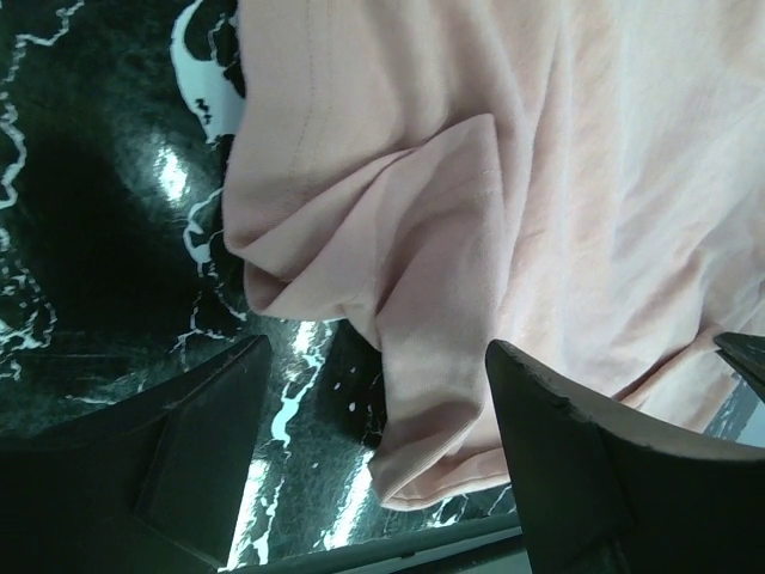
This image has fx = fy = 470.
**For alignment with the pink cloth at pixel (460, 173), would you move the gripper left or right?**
right

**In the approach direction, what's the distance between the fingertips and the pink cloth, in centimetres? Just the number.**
5.0

